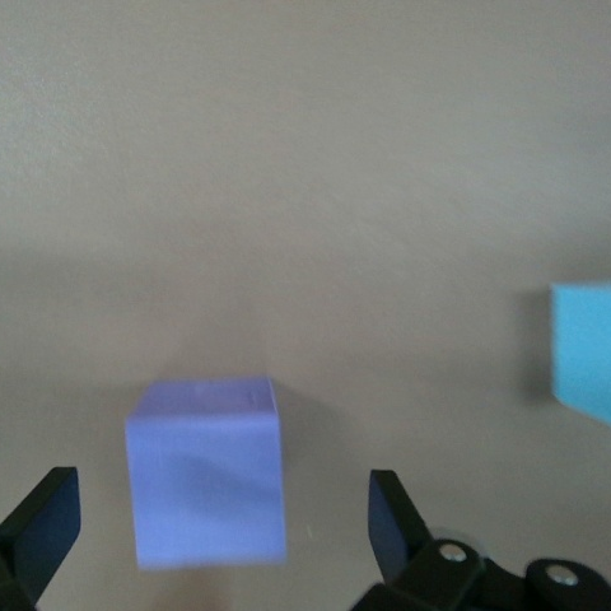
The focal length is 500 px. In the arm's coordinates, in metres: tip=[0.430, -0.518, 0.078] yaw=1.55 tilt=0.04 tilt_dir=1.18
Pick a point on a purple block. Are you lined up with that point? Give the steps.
Purple block: pixel (204, 448)
Going straight down, the gripper lands at: (225, 463)
Offset right in the picture ≈ -0.008 m
Offset up in the picture ≈ 0.006 m
Picture right, in the arm's axes = (cos(yaw), sin(yaw)) = (cos(1.55), sin(1.55)) = (0.021, 1.000)
Picture up, in the arm's axes = (-sin(yaw), cos(yaw)) = (-1.000, 0.021)
Move = offset right * picture right + offset up * picture up = -0.008 * (0.021, 1.000) + 0.006 * (-1.000, 0.021) = (-0.006, -0.008) m
Target = tip + move = (0.430, -0.518) + (-0.006, -0.008) = (0.424, -0.526) m
Length of the move = sqrt((-0.006)^2 + (-0.008)^2) = 0.010 m
Lined up (within 0.02 m)? 0.010 < 0.02, so yes
